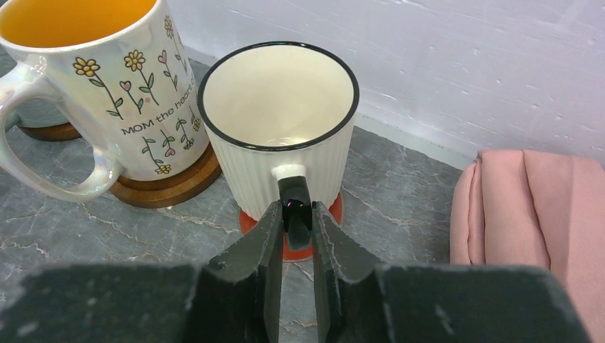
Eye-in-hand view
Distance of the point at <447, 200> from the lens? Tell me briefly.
Roughly 240 mm from the viewpoint.
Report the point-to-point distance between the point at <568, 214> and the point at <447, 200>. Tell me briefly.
Just about 83 mm.
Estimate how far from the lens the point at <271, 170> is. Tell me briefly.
I'd estimate 149 mm.
